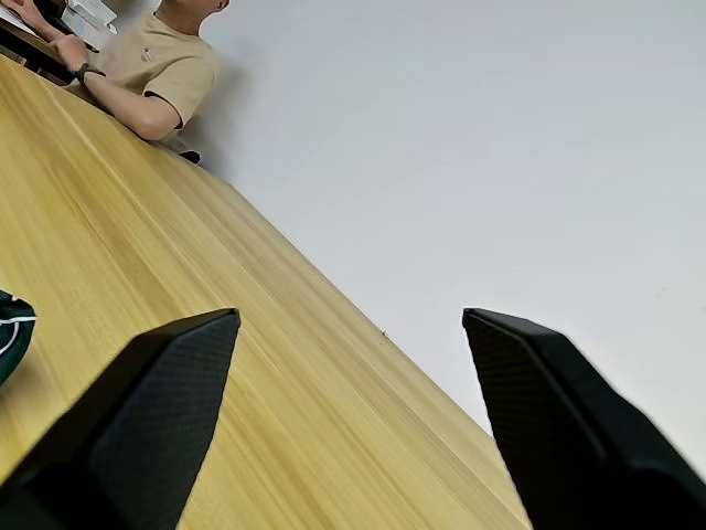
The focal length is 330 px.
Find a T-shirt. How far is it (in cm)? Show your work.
Location: (150, 60)
Opposite edges: (118, 35), (207, 93)
Size in the image = √((207 − 118)² + (93 − 35)²) = 106 px
True size ≈ 27.5 cm
Distance = focal length × true size ÷ size in the image = 330 × 27.5 ÷ 106 = 85.6 cm
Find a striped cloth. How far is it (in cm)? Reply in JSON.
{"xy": [18, 317], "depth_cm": 16.4}
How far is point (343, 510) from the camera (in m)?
0.265
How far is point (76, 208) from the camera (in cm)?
36.2
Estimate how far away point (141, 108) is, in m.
0.752
